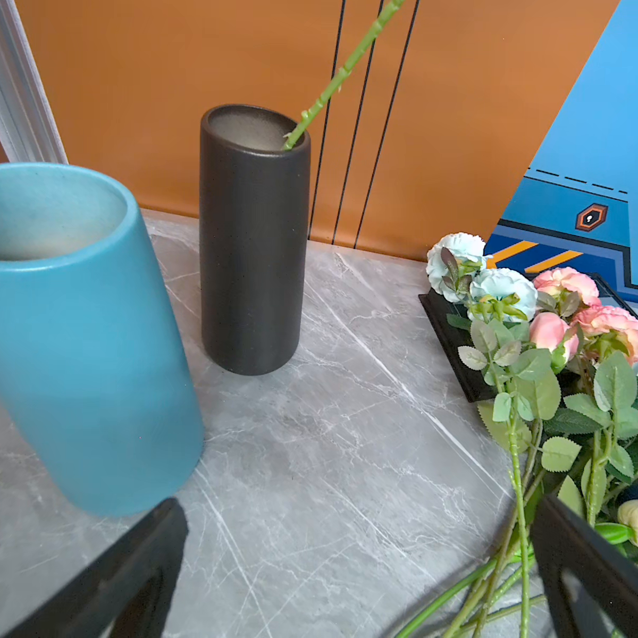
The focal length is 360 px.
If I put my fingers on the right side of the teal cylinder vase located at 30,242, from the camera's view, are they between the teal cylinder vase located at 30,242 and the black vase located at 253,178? Yes.
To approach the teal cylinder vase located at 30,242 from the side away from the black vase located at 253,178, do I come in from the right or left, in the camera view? Left.
